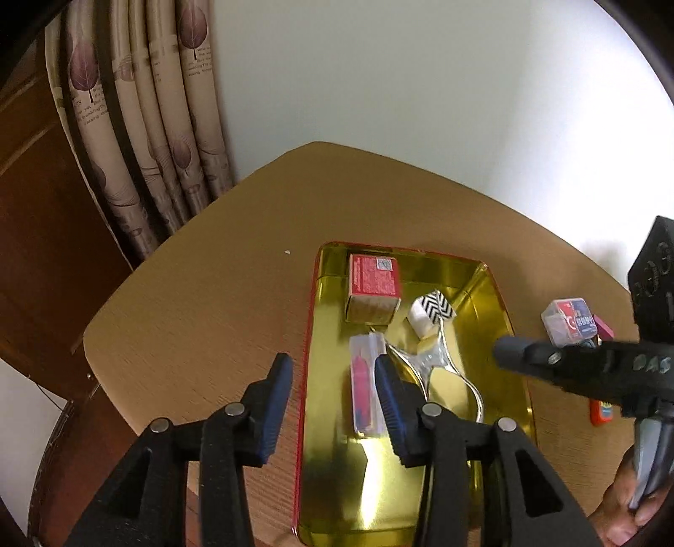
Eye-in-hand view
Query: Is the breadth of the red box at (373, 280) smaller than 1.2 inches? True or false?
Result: false
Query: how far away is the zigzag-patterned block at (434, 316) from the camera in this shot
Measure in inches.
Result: about 8 inches
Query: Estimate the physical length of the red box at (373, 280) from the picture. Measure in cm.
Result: about 6 centimeters
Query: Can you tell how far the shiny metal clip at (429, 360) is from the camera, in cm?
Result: about 22 centimeters
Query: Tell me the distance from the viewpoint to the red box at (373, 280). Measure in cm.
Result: about 21 centimeters
